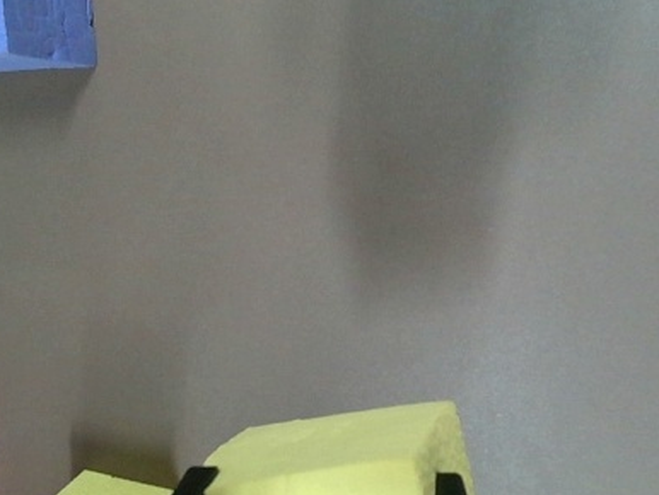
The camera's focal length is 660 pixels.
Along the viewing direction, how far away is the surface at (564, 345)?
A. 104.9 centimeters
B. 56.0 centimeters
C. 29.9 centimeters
C. 29.9 centimeters
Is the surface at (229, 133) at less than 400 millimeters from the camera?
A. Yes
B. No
A. Yes
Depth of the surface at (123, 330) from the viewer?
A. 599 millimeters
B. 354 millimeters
B. 354 millimeters
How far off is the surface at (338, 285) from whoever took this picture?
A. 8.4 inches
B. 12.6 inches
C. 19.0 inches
B. 12.6 inches
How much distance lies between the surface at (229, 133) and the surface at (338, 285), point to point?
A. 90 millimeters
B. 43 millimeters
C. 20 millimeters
A. 90 millimeters
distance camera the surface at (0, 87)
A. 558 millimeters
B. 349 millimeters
B. 349 millimeters
